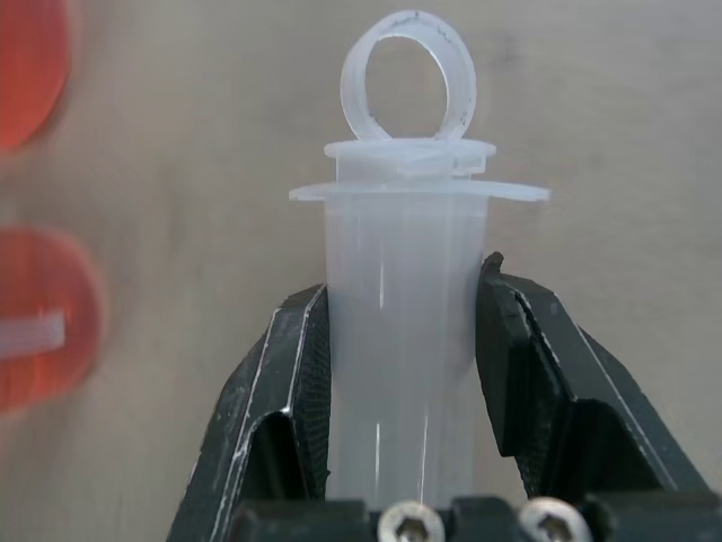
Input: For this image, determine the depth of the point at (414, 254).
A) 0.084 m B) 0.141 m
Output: A
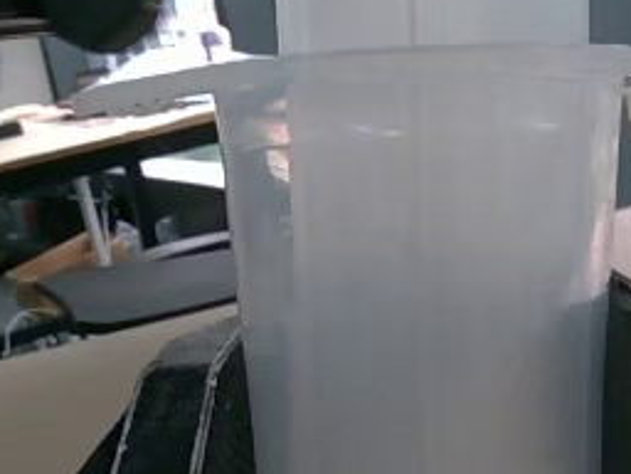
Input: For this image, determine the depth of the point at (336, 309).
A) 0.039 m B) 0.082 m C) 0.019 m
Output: B
